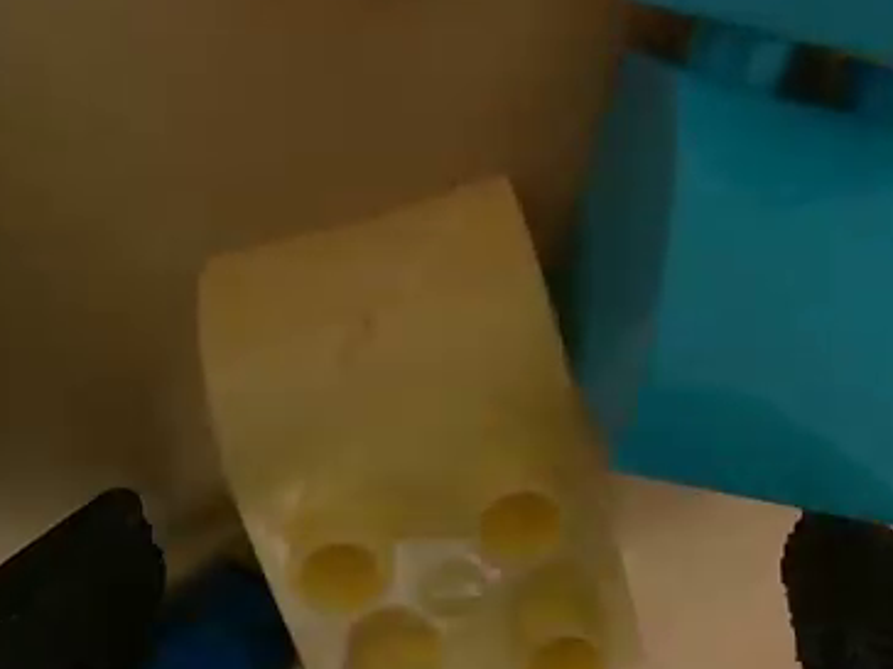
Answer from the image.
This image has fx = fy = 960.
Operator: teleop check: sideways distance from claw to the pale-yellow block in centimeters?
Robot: left: 0.4 centimeters
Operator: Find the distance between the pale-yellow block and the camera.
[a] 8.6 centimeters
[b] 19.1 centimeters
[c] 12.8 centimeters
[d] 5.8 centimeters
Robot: [a] 8.6 centimeters
